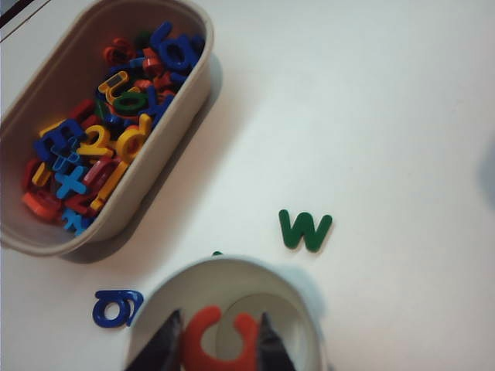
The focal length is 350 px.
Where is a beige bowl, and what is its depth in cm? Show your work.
Pixel: (151, 168)
Opposite edges: (29, 84), (167, 163)
Span in the image = √((167 − 29)² + (163 − 84)²) = 159 px
Actual span ≈ 10.7 cm
Distance from the camera = focal length × actual span / span in the image = 350 × 10.7 / 159 = 23.6 cm
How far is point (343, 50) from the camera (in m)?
0.25
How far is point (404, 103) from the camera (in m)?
0.23
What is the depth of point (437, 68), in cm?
23.4
